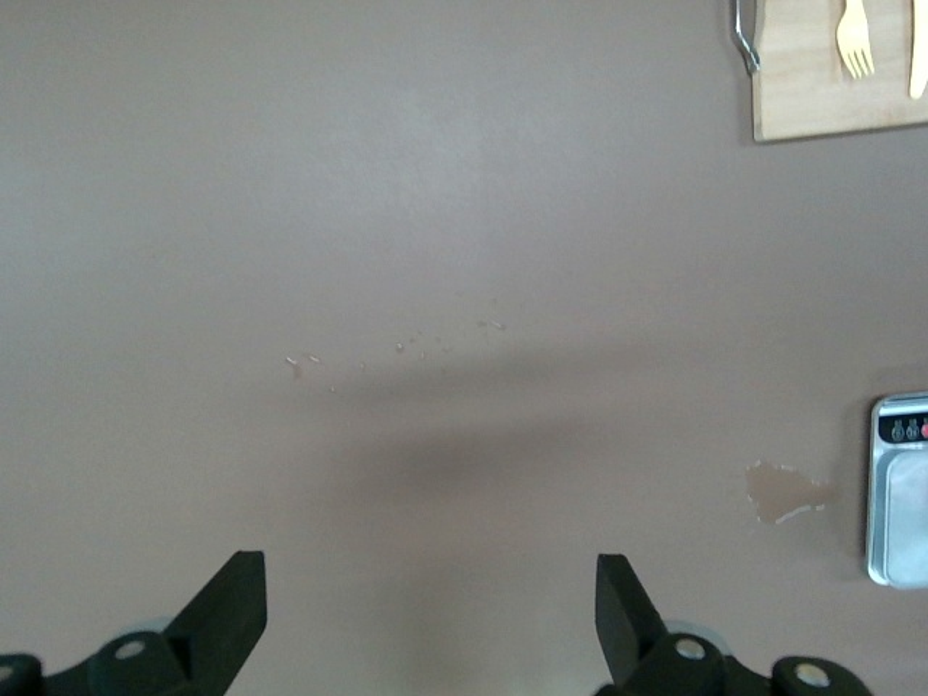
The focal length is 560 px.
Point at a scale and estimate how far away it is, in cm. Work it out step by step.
Location: (896, 515)
Endpoints: (897, 395), (897, 586)
Size in the image = 586 − 395 = 191 px
Physical size ≈ 19.5 cm
Distance = focal length × physical size / size in the image = 560 × 19.5 / 191 = 57.2 cm
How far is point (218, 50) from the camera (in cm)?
49.4
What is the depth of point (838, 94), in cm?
50.2
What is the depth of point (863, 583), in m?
0.599
